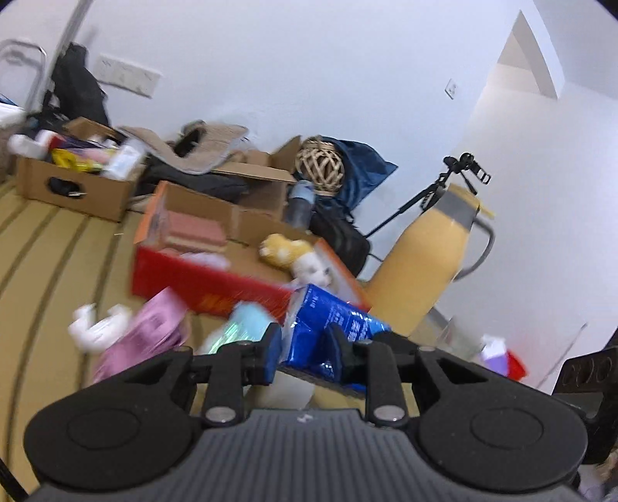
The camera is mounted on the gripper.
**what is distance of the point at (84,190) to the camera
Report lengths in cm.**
33.0cm

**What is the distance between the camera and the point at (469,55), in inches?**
42.2in

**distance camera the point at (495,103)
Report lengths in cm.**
205.4cm

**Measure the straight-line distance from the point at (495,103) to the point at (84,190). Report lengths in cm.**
311.9cm

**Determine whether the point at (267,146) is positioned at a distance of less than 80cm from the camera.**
nope

